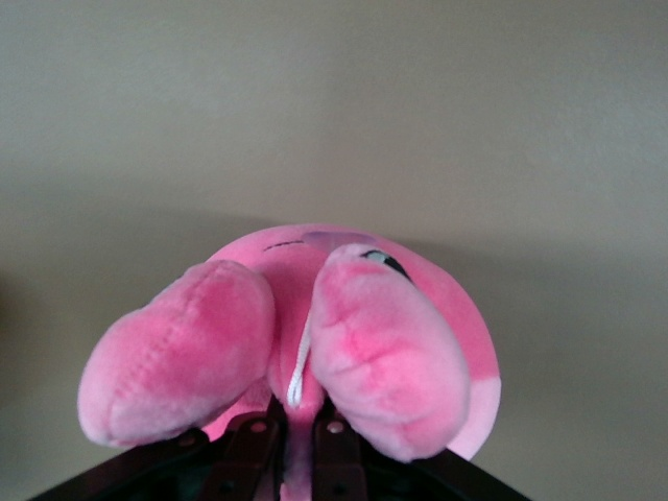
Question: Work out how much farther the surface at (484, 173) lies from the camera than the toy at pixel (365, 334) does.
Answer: 18.7 cm

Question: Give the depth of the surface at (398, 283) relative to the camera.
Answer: 11.8 cm

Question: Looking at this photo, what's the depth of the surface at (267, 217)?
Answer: 31.0 cm

